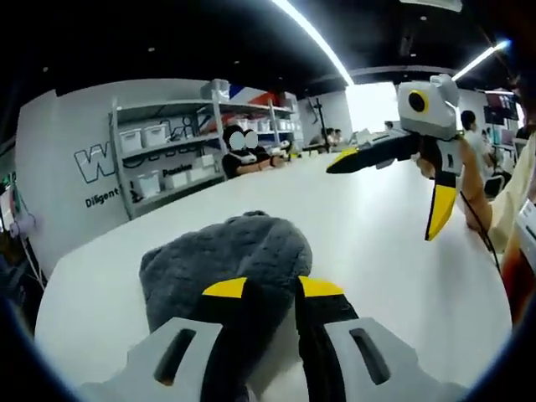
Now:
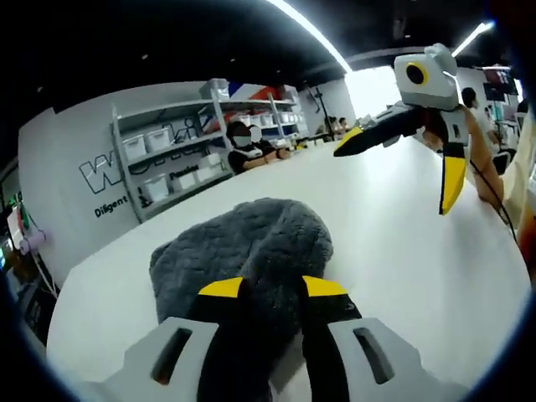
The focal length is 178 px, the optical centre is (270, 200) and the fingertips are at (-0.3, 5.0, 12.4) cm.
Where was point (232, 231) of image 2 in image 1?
[223, 245]
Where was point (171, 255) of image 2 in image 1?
[162, 261]
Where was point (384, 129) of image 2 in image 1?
[379, 151]
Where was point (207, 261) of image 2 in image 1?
[197, 273]
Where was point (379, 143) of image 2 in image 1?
[373, 165]
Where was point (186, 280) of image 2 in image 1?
[176, 289]
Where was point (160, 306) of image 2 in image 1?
[150, 312]
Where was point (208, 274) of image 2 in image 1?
[197, 285]
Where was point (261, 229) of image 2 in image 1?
[250, 245]
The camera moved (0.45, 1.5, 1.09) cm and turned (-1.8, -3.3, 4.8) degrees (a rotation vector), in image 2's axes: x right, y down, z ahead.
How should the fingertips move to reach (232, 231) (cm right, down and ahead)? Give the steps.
Same point in image 1: (223, 245)
Lens distortion: too large to triangulate
Estimated depth ≈ 20.0 cm
Right of the camera = (x - centre x) · depth / focal length = (232 - 270) · 20.0 / 178 = -4.3 cm
Down from the camera = (y - centre y) · depth / focal length = (231 - 200) · 20.0 / 178 = 3.5 cm
From the fingertips = (right, down, depth) - fingertips = (-4.3, 3.5, 20.0) - (-0.3, 5.0, 12.4) = (-4.0, -1.5, 7.6) cm
Between the fingers? no
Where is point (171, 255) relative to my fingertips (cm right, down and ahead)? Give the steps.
Same point in image 1: (162, 261)
Lens distortion: too large to triangulate
Estimated depth ≈ 21.5 cm
Right of the camera ≈ -14.1 cm
Down from the camera ≈ 7.6 cm
From the fingertips = (right, down, depth) - fingertips = (-14.1, 7.6, 21.5) - (-0.3, 5.0, 12.4) = (-13.8, 2.6, 9.1) cm
Between the fingers? no
